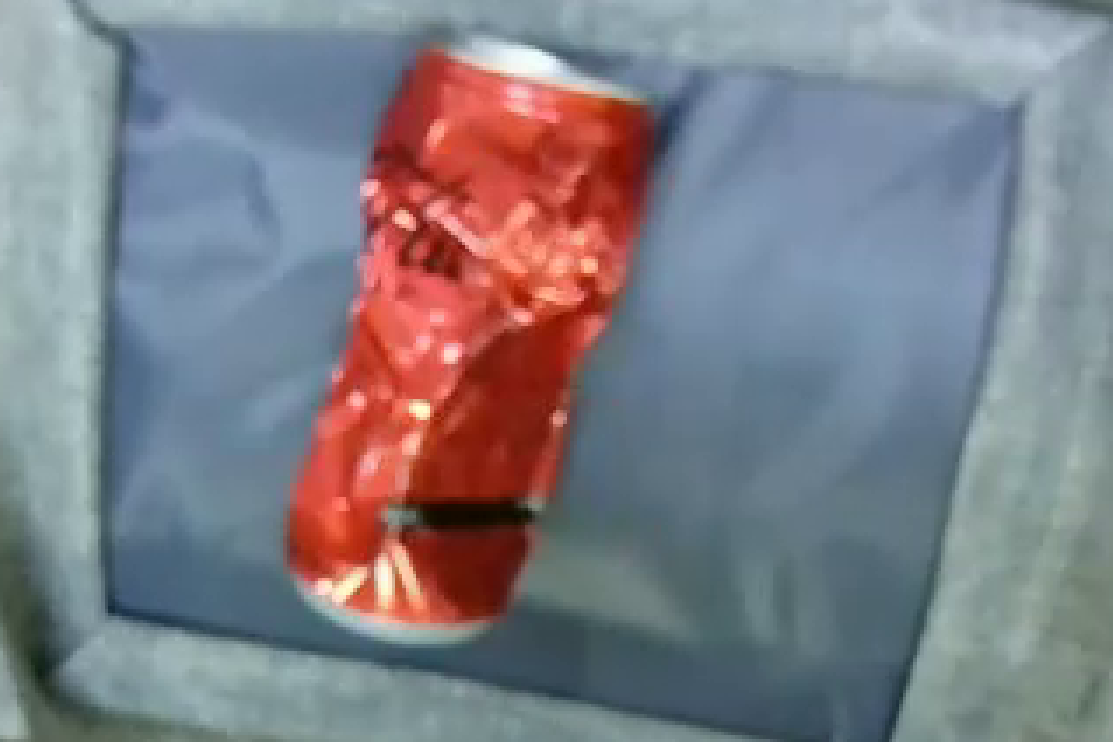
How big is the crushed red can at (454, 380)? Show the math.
True size: about 12.1 cm
Opposite edges: (388, 626), (541, 62)
Size in the image = sqrt((541 - 388)^2 + (626 - 62)^2) = 584 px
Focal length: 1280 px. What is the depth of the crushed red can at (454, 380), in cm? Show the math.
Depth = focal length * true size / size in the image = 1280 * 12.1 / 584 = 26.5 cm
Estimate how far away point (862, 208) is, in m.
0.266
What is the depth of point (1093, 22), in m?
0.226
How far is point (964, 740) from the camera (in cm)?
28.2
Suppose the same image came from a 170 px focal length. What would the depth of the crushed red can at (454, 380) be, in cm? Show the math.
Depth = focal length * true size / size in the image = 170 * 12.1 / 584 = 3.5 cm
